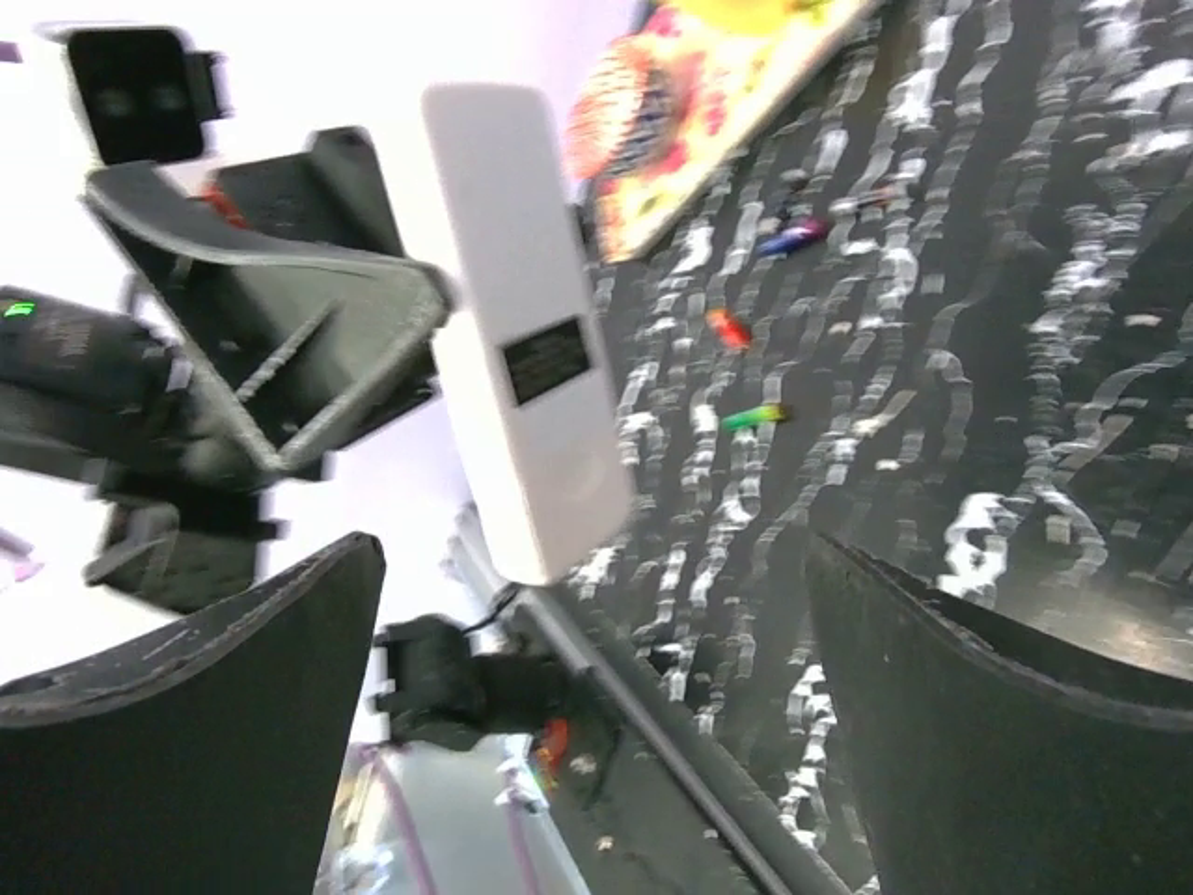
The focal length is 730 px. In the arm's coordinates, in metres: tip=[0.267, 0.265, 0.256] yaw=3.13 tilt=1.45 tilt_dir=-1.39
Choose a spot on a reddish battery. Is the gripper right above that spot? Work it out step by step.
Reddish battery: at (731, 330)
Spot straight below the gripper: (1160, 664)
Gap right in the image: about -0.172 m
Gap up in the image: about 0.249 m
Image right, in the arm's axes = (cos(yaw), sin(yaw)) = (cos(3.13), sin(3.13)) = (-1.000, 0.012)
Image up, in the arm's axes = (-sin(yaw), cos(yaw)) = (-0.012, -1.000)
Move = gap right * image right + gap up * image up = -0.172 * (-1.000, 0.012) + 0.249 * (-0.012, -1.000) = (0.169, -0.251) m
New position = tip + move = (0.267, 0.265) + (0.169, -0.251) = (0.436, 0.014) m
Length of the move = sqrt(0.169^2 + (-0.251)^2) = 0.303 m
Lined up (within 0.02 m)? 0.303 >= 0.02, so no
